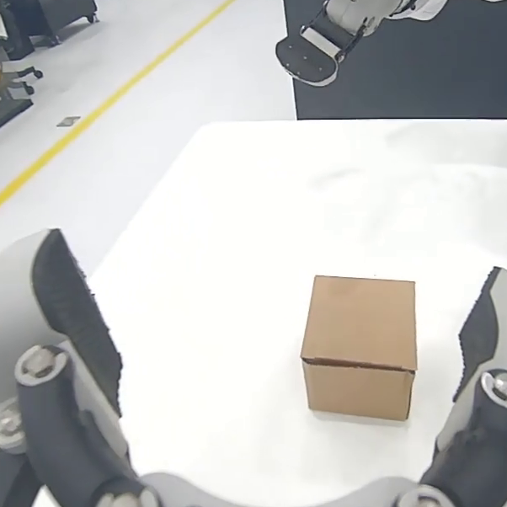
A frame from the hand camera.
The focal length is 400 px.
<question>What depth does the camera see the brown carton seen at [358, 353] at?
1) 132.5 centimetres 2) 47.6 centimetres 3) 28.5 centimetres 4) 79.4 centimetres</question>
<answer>3)</answer>
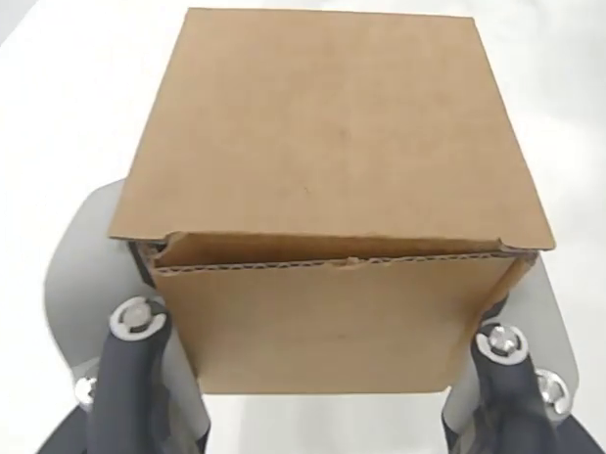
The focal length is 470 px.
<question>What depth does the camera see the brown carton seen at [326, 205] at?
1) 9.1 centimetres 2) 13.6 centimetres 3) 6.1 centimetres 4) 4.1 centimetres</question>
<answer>1)</answer>
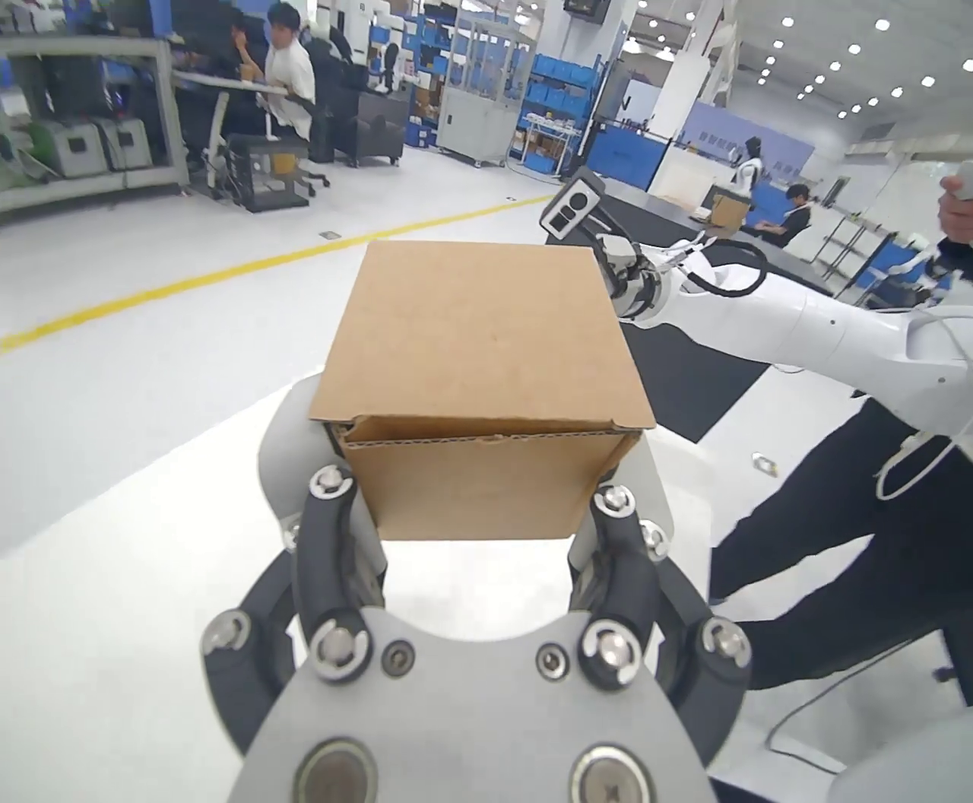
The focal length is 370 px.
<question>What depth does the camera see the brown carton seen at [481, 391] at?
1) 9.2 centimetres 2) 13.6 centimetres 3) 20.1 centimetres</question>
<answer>1)</answer>
